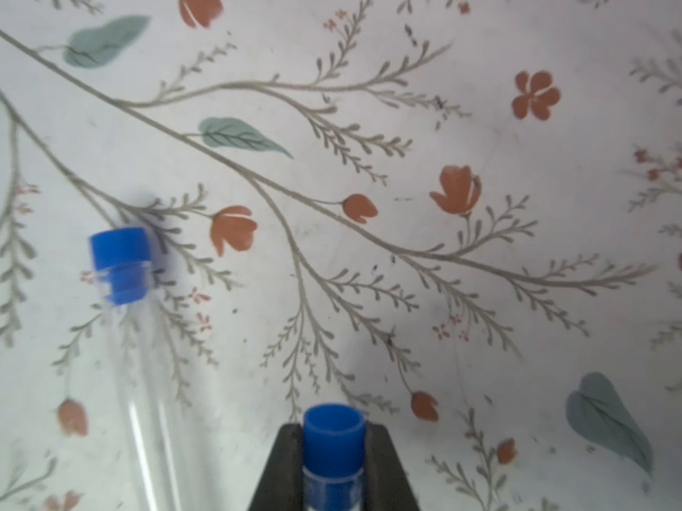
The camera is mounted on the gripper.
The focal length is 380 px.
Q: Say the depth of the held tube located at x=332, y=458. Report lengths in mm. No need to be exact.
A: 86 mm.
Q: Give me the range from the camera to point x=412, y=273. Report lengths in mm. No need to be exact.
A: 123 mm.
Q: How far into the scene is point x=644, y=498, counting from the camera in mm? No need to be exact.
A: 122 mm.
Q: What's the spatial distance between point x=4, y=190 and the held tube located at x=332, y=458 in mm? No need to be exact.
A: 132 mm.
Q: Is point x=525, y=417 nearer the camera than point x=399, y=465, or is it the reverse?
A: Point x=399, y=465.
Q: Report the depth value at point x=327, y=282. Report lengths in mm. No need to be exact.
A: 123 mm.
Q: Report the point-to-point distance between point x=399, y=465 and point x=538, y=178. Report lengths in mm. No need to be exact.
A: 94 mm.
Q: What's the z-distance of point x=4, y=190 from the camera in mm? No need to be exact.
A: 123 mm.
